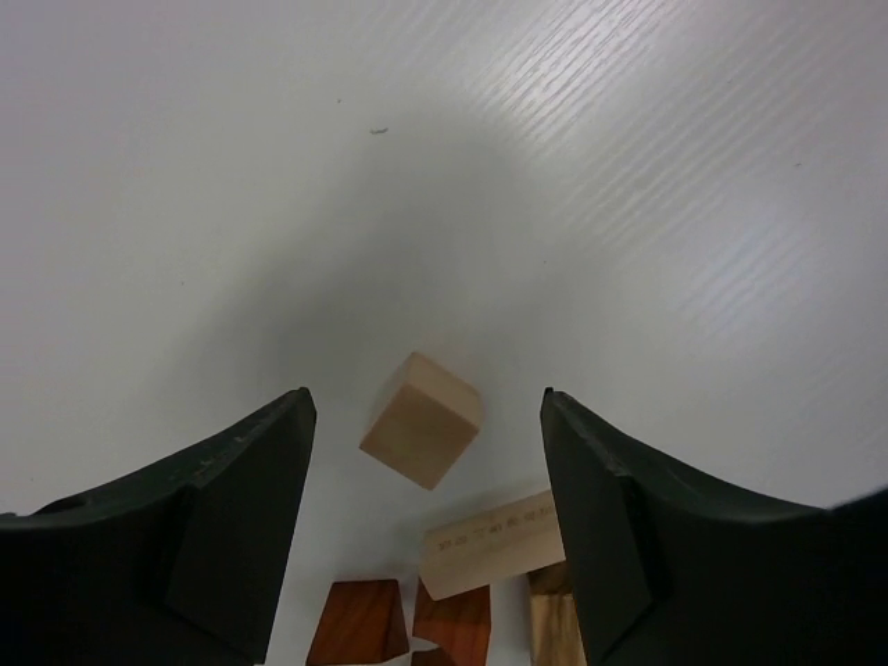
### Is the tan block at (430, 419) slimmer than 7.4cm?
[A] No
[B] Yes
[B] Yes

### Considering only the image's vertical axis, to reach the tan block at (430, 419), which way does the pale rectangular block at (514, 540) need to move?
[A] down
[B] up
[B] up

